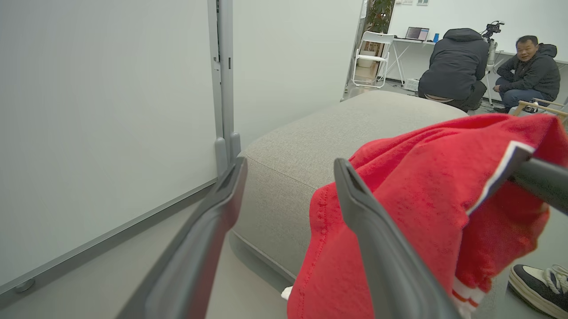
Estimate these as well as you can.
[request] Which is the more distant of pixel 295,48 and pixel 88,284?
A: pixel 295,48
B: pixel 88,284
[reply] A: pixel 295,48
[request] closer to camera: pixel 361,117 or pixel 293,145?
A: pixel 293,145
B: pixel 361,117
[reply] A: pixel 293,145
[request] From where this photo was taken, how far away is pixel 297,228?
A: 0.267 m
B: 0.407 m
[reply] B: 0.407 m
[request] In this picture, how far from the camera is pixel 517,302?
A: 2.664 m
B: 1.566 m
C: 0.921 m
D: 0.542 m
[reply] D: 0.542 m
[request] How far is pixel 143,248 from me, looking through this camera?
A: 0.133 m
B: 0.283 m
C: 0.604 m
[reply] C: 0.604 m
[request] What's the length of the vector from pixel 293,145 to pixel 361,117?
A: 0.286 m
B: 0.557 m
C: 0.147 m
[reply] A: 0.286 m
